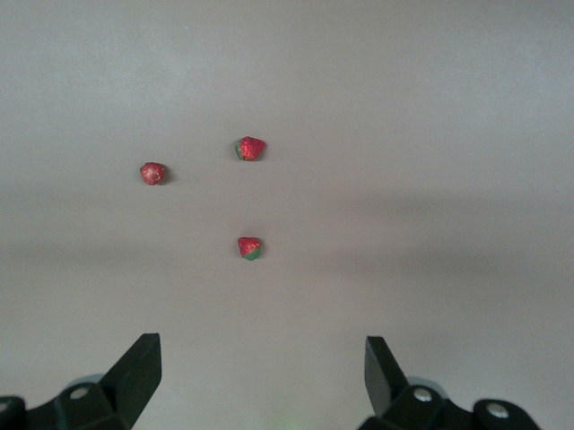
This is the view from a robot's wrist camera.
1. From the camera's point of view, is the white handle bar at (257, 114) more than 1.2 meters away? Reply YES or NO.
no white handle bar in this image
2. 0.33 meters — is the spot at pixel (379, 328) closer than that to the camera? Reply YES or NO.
NO
